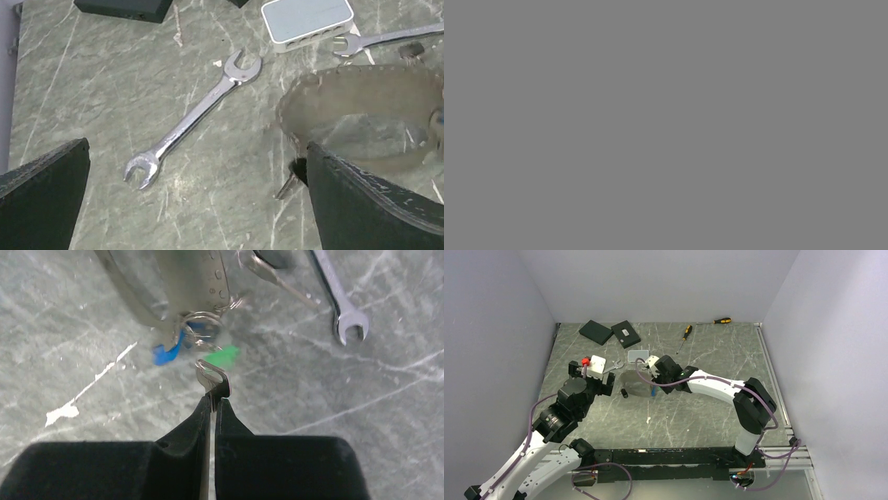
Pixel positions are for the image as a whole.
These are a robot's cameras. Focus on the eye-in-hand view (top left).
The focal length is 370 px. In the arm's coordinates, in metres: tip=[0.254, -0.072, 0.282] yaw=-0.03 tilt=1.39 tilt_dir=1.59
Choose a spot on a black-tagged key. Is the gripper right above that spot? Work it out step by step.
Black-tagged key: pixel (292, 177)
Going straight down, the gripper lands at: (271, 244)
Gap right in the image: about 0.028 m
Gap up in the image: about 0.068 m
Image right, in the arm's axes = (cos(yaw), sin(yaw)) = (cos(-0.03), sin(-0.03)) = (1.000, -0.030)
Image up, in the arm's axes = (-sin(yaw), cos(yaw)) = (0.030, 1.000)
Move = gap right * image right + gap up * image up = 0.028 * (1.000, -0.030) + 0.068 * (0.030, 1.000) = (0.030, 0.067) m
Target = tip + move = (0.254, -0.072) + (0.030, 0.067) = (0.284, -0.005) m
Distance to move = sqrt(0.030^2 + 0.067^2) = 0.073 m
Lined up (within 0.02 m)? 0.073 >= 0.02, so no
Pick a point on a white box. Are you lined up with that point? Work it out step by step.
White box: pixel (304, 10)
Going straight down, the gripper lands at: (271, 244)
Gap right in the image: about 0.064 m
Gap up in the image: about 0.275 m
Image right, in the arm's axes = (cos(yaw), sin(yaw)) = (cos(-0.03), sin(-0.03)) = (1.000, -0.030)
Image up, in the arm's axes = (-sin(yaw), cos(yaw)) = (0.030, 1.000)
Move = gap right * image right + gap up * image up = 0.064 * (1.000, -0.030) + 0.275 * (0.030, 1.000) = (0.072, 0.273) m
Target = tip + move = (0.254, -0.072) + (0.072, 0.273) = (0.326, 0.201) m
Distance to move = sqrt(0.072^2 + 0.273^2) = 0.282 m
Lined up (within 0.02 m)? 0.282 >= 0.02, so no
